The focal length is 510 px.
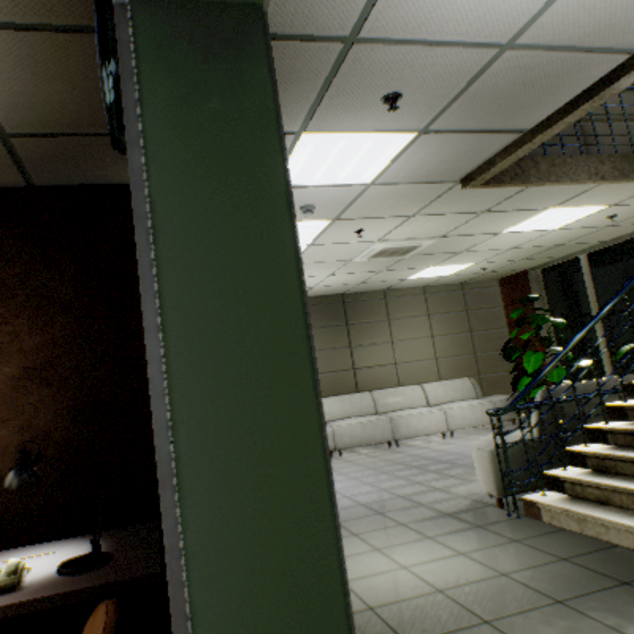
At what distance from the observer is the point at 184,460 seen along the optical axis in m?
0.63

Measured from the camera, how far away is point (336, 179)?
4735 mm

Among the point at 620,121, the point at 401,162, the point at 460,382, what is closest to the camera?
the point at 401,162

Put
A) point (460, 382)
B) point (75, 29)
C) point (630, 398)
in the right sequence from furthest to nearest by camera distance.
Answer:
point (460, 382)
point (630, 398)
point (75, 29)

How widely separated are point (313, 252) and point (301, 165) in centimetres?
303

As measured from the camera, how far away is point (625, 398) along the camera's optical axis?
5330mm

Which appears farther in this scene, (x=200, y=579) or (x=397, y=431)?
(x=397, y=431)

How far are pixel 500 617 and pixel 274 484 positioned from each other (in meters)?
3.05

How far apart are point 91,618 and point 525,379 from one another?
32.8 ft

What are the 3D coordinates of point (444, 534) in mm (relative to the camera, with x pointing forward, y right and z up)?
(4618, 1103, -1919)

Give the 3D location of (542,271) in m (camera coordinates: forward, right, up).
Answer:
(11.48, 4.85, 0.99)

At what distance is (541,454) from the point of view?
5.36m

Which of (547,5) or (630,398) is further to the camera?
(630,398)

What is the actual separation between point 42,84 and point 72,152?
31.7 inches

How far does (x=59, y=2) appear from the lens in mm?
2154

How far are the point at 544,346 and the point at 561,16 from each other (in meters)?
8.67

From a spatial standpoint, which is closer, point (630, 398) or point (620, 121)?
point (630, 398)

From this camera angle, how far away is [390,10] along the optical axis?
261cm

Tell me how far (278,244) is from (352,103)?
3.06 meters

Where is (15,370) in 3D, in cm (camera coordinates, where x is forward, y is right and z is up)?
(359, -225, -39)

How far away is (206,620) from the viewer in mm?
609

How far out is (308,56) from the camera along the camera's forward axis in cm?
286

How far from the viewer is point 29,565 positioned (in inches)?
81.6
